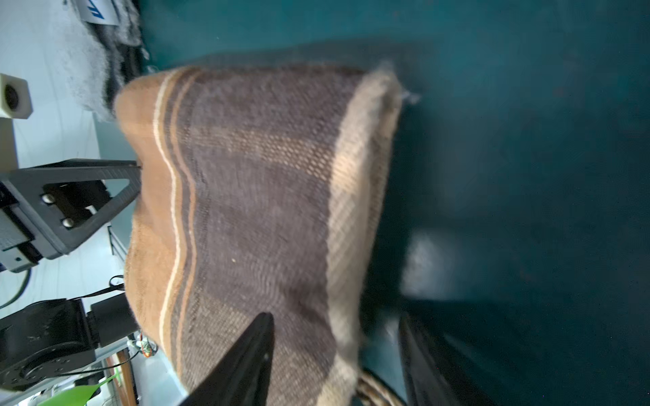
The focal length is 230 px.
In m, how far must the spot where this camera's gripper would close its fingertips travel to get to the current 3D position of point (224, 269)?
0.07

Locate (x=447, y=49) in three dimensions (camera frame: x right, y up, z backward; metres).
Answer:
(0.039, 0.046, -0.073)

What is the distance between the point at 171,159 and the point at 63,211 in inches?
4.80

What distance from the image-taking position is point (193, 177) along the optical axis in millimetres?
126

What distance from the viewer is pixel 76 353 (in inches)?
11.85

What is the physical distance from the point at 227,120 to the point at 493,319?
120 mm

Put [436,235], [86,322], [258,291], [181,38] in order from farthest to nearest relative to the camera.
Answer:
[86,322]
[181,38]
[258,291]
[436,235]

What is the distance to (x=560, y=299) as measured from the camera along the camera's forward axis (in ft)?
0.21

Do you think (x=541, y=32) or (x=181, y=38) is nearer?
(x=541, y=32)

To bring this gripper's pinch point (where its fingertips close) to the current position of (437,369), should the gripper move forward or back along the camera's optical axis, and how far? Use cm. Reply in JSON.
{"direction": "back", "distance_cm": 3.0}

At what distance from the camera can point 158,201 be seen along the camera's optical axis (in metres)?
0.17

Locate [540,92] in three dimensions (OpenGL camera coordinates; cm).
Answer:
(5.8, 2.7, -6.1)

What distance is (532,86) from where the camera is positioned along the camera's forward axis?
6.2cm

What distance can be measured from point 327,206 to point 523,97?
6.4 centimetres

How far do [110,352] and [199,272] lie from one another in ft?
1.37

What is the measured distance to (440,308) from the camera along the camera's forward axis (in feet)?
0.28

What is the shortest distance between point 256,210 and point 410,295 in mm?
73

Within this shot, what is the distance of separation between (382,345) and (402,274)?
0.114 feet

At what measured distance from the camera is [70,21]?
0.714 ft

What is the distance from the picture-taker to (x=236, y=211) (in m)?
0.11

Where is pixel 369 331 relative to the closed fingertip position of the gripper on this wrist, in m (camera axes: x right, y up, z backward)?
(0.016, -0.005, -0.011)

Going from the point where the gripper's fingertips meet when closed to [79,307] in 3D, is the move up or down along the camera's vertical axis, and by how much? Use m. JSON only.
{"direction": "down", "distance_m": 0.091}

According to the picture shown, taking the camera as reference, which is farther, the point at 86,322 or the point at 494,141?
the point at 86,322

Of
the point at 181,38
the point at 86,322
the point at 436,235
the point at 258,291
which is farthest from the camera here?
the point at 86,322

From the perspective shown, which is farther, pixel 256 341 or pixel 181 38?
pixel 181 38

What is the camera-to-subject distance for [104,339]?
33.3 cm

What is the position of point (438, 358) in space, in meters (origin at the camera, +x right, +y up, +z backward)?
(0.034, -0.044, -0.068)
